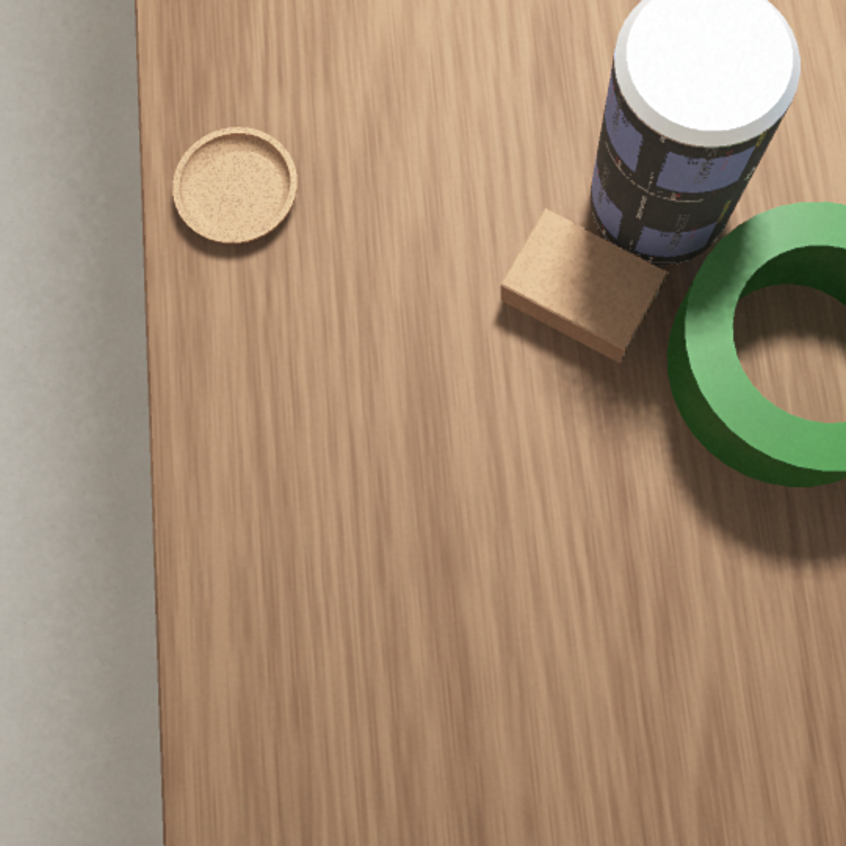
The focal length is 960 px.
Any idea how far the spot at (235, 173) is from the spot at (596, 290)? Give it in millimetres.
182
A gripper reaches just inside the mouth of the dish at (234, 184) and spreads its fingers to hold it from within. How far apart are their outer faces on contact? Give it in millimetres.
52
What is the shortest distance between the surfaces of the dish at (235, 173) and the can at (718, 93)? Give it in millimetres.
137
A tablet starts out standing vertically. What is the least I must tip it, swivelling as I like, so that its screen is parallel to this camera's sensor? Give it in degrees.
77
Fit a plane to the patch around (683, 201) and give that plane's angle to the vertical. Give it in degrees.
0
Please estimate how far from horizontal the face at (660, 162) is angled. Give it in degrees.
90
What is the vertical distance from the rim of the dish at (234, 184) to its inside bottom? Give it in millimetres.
7
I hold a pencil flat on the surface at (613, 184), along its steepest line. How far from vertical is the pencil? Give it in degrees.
0
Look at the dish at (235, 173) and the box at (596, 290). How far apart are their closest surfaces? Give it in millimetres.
106
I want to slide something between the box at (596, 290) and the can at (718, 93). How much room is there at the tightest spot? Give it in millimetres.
4
